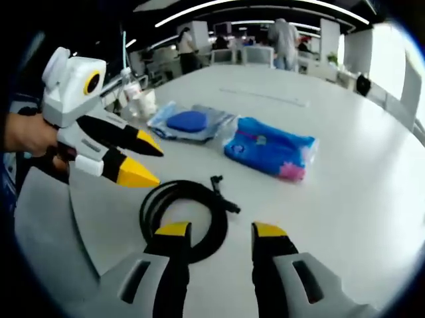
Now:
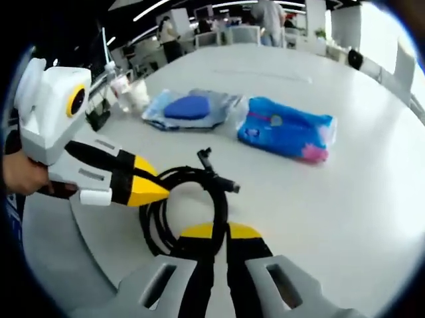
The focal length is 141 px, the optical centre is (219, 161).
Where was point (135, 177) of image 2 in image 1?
moved
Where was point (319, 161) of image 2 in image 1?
[296, 180]
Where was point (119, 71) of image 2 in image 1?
[133, 77]
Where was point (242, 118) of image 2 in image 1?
[230, 135]
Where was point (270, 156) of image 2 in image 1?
[250, 170]
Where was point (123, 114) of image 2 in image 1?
[131, 118]
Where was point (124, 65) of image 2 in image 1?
[140, 69]
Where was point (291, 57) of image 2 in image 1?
[295, 81]
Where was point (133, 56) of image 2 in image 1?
[151, 62]
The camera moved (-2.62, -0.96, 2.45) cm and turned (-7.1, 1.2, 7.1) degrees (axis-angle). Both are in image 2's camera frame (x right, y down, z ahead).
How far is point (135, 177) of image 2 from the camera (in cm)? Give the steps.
In image 1: it moved, so can't triangulate
Estimated depth ≈ 11.8 cm
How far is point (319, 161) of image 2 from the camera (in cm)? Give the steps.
In image 1: (296, 180)
Lens distortion: too large to triangulate
Estimated depth ≈ 15.9 cm
